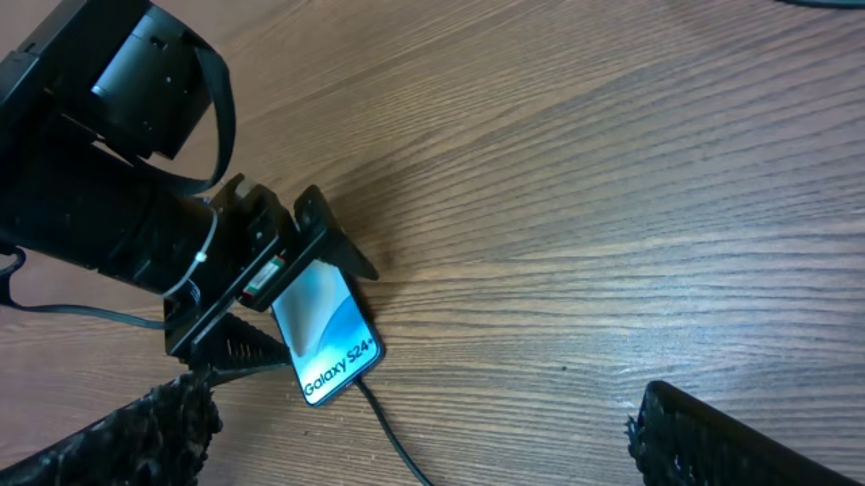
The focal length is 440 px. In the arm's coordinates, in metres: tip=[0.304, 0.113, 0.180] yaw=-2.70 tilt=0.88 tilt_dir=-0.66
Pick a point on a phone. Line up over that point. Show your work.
Phone: at (319, 309)
Where the gripper would land: (586, 395)
Offset right in the image: about -0.202 m
Offset up in the image: about 0.064 m
Image right, in the arm's axes = (cos(yaw), sin(yaw)) = (cos(-2.70), sin(-2.70)) = (-0.904, -0.427)
Image up, in the arm's axes = (-sin(yaw), cos(yaw)) = (0.427, -0.904)
Move = offset right * image right + offset up * image up = -0.202 * (-0.904, -0.427) + 0.064 * (0.427, -0.904) = (0.210, 0.028) m
Target = tip + move = (0.304, 0.113) + (0.210, 0.028) = (0.514, 0.141) m
Length of the move = sqrt(0.210^2 + 0.028^2) = 0.212 m
Already lined up (within 0.02 m)? 0.212 >= 0.02, so no
